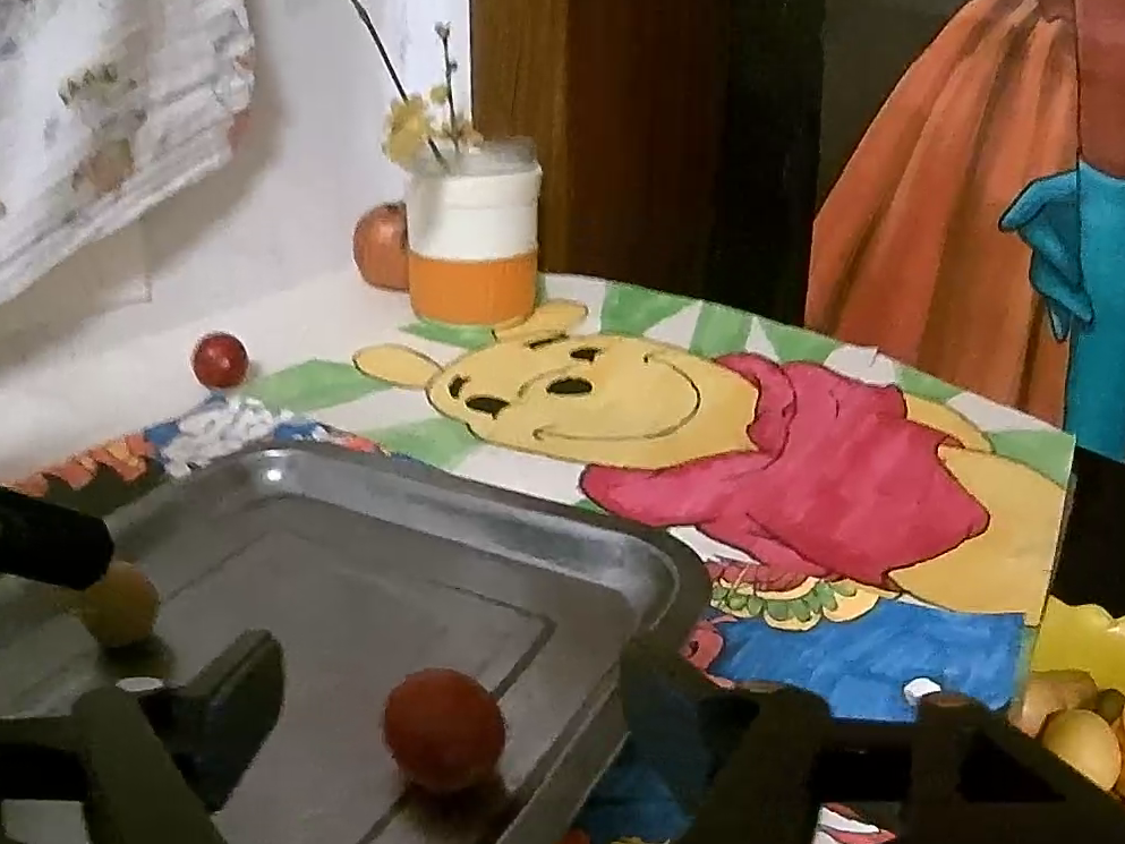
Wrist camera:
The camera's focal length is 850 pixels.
Input: From this photo, how wide is the small round red fruit?
Output: 2.9cm
Input: Along the viewing direction, how far away is the small round red fruit?
Output: 19.2cm
